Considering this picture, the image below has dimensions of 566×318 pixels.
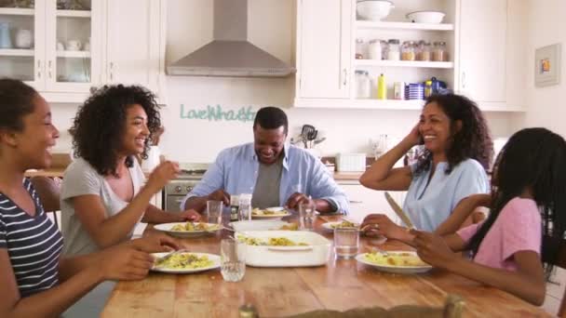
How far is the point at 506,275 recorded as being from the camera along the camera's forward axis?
4.52 ft

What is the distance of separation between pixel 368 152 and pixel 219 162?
79.2 inches

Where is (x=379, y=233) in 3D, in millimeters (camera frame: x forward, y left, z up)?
(2115, -335, -261)

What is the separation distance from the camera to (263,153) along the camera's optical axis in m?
3.12

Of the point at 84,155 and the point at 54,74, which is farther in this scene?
the point at 54,74

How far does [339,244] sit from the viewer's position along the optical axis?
5.81 ft

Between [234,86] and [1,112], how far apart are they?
3371 millimetres

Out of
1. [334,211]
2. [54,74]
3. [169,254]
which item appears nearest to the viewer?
[169,254]

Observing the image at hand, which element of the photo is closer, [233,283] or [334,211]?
[233,283]

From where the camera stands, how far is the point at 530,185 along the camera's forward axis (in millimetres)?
1601

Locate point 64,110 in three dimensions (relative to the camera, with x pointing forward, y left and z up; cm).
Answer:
(459, 165, 37)

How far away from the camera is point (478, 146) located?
2367 millimetres

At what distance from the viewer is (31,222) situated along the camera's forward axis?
4.83ft

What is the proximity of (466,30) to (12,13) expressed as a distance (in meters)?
3.36

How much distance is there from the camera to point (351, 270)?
1.59m

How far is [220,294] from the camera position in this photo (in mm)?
1340

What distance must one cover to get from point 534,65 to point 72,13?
3.47 m

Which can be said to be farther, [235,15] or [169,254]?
[235,15]

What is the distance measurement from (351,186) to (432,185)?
2022 mm

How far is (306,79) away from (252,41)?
1.88ft

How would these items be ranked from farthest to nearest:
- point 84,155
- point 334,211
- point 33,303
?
point 334,211, point 84,155, point 33,303

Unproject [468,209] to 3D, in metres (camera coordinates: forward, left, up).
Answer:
(2.12, -0.65, -0.18)

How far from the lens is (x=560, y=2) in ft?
14.4
